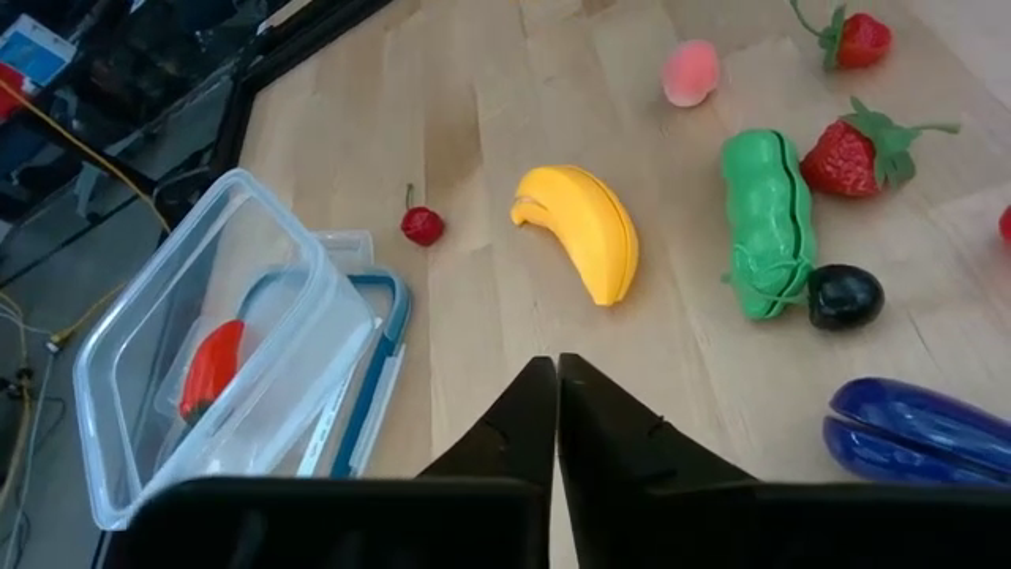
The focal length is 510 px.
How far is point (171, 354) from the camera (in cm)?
36.9
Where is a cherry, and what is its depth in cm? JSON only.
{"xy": [420, 226], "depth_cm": 32.2}
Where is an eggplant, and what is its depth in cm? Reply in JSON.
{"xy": [926, 430], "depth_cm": 14.7}
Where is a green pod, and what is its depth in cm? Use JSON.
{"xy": [765, 222], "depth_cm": 20.4}
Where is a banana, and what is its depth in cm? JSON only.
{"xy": [585, 229], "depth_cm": 24.2}
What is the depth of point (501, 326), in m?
0.28
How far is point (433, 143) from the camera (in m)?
0.38
